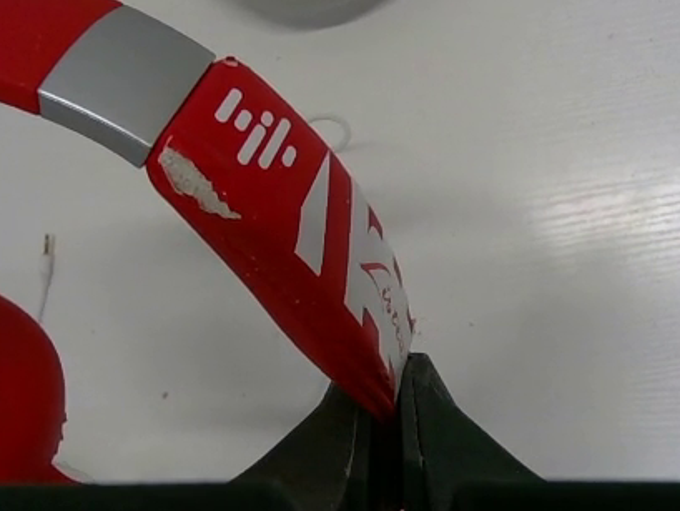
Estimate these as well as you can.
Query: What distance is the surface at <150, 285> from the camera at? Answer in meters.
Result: It's roughly 0.445 m from the lens.
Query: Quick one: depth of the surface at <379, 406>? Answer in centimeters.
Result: The camera is 10.3 cm from the surface at <379, 406>.
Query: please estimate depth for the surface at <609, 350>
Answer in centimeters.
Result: Looks like 33.9 cm.
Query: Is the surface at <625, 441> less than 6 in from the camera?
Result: nope
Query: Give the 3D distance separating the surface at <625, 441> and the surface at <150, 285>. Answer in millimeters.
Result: Close to 309 mm.
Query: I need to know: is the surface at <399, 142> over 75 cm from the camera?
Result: nope
